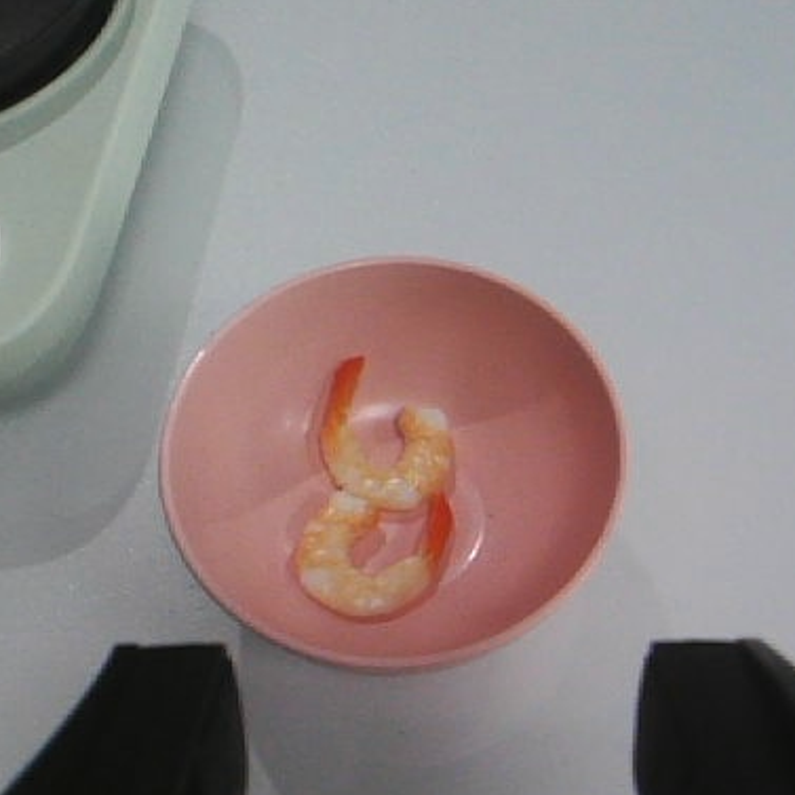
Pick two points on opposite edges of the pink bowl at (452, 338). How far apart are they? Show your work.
Actual size ≈ 13.3 cm
Opposite edges: (161, 463), (623, 463)
Apparent size = 623 - 161 = 462 px
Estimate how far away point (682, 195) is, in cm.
42.7
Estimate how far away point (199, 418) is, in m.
0.316
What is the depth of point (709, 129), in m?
0.445
